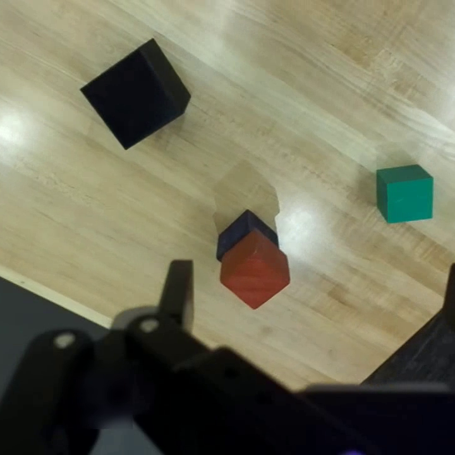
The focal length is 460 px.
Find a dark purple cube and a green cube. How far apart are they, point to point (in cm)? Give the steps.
Dark purple cube: at (234, 238), depth ~ 50.2 cm
Green cube: at (410, 199), depth ~ 46.2 cm
Gap across the image ~ 18.0 cm
Depth gap = 50.2 - 46.2 = 4.0 cm
Distance = sqrt(gap across the image**2 + depth gap**2) = sqrt(18.0**2 + 4.0**2) = 18.4 cm
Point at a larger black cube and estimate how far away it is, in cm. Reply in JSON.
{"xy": [135, 99], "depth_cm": 40.4}
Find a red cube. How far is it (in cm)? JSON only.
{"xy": [254, 270], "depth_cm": 44.4}
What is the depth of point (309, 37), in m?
0.438
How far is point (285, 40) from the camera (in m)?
0.440
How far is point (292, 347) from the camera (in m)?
0.616
